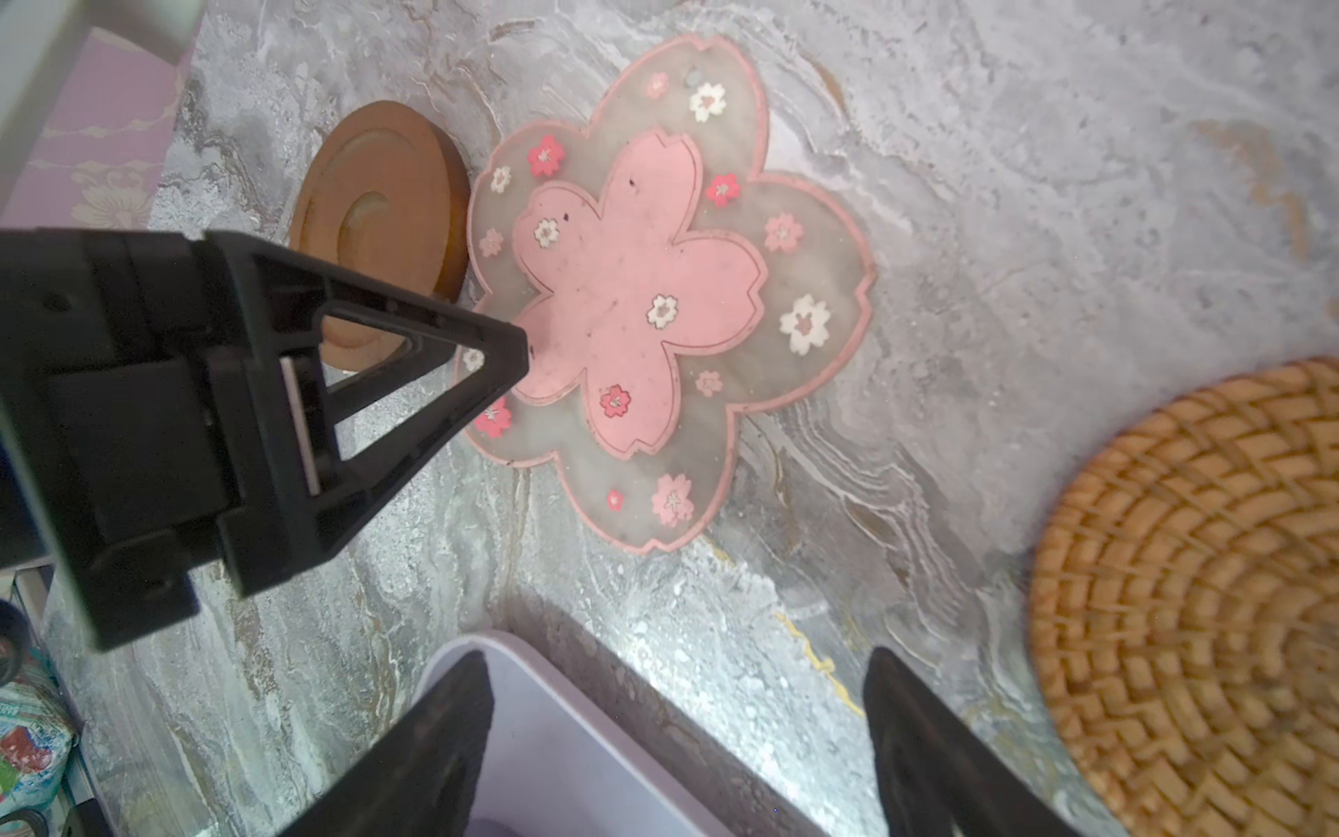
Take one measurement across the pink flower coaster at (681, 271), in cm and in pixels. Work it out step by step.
Actual size ≈ 13.8 cm
Edge pixels: (496, 460), (766, 143)
Apparent size = √((766 - 496)² + (460 - 143)²) = 416 px
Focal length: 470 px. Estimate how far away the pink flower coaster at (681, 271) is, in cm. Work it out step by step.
Depth = focal length · actual size / apparent size = 470 · 13.8 / 416 = 15.6 cm
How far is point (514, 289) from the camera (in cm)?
18.1
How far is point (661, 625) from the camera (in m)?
0.150
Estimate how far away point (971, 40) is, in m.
0.121
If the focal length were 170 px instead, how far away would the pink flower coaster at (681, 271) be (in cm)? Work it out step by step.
Depth = focal length · actual size / apparent size = 170 · 13.8 / 416 = 5.6 cm
